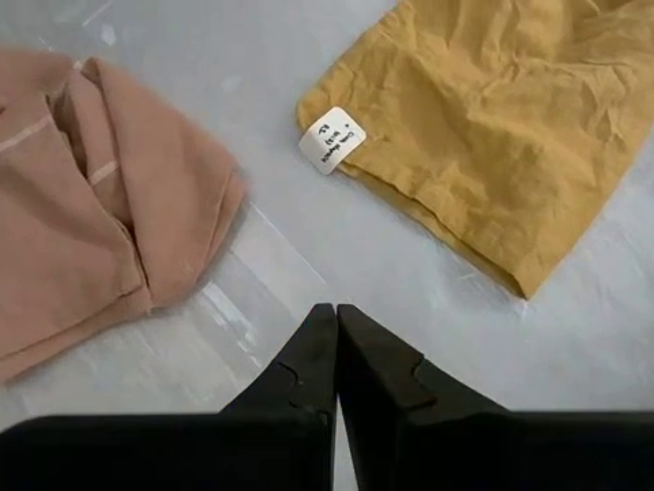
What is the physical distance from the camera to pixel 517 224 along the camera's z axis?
1.041 feet

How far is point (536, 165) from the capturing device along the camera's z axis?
320 millimetres

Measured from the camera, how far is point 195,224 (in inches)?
12.44

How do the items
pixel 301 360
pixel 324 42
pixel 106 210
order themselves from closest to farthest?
pixel 301 360 → pixel 106 210 → pixel 324 42

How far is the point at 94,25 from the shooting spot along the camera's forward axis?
0.367 m

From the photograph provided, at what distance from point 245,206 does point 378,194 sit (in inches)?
4.01

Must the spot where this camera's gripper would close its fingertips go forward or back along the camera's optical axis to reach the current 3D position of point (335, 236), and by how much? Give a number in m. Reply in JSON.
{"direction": "forward", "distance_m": 0.227}

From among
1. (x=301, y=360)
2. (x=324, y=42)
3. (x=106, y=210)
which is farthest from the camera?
(x=324, y=42)

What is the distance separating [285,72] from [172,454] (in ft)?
1.185

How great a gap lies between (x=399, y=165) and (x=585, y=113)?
13.6 centimetres

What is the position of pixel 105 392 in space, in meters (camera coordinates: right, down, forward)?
(-0.164, 0.109, 0.315)

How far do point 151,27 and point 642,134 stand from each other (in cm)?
39.5

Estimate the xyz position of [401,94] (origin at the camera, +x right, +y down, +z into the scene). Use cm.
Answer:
(5.7, -11.6, 34.6)

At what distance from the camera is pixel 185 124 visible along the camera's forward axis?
32.9cm

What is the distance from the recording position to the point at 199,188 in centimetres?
32.1

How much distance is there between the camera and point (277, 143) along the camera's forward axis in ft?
1.143

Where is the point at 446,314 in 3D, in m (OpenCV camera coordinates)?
(0.086, 0.050, 0.327)

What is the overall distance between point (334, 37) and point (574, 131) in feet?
0.648

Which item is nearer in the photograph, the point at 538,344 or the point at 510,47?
the point at 538,344

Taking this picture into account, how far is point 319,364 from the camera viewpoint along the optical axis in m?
0.072

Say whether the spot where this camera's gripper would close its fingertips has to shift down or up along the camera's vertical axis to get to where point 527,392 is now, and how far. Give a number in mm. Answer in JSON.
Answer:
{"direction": "down", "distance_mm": 84}

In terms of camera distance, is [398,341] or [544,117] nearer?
[398,341]

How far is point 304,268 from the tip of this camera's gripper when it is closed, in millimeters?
223

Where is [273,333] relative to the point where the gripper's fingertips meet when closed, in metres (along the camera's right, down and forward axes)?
(-0.043, 0.046, 0.214)

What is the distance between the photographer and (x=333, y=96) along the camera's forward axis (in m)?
0.350

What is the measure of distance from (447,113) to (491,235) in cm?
9.6
